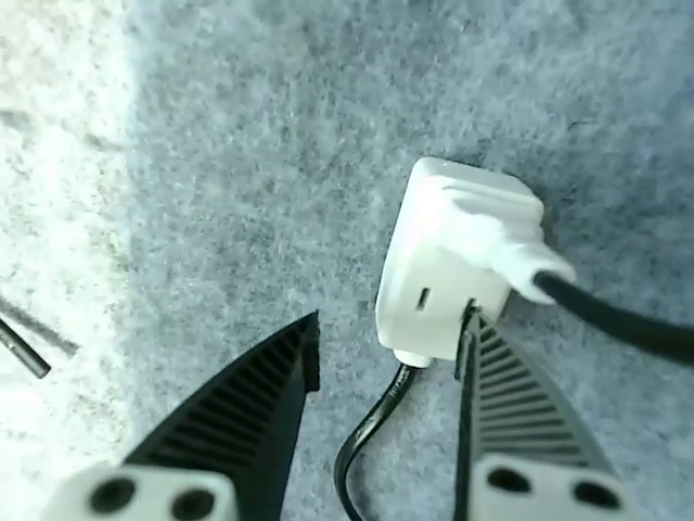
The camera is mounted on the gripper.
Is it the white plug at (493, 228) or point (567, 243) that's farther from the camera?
Point (567, 243)
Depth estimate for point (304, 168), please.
125 mm
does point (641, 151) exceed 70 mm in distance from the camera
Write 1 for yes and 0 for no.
1
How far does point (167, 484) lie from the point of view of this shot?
74 mm
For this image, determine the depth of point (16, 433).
168 mm
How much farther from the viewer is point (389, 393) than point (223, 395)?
55 mm
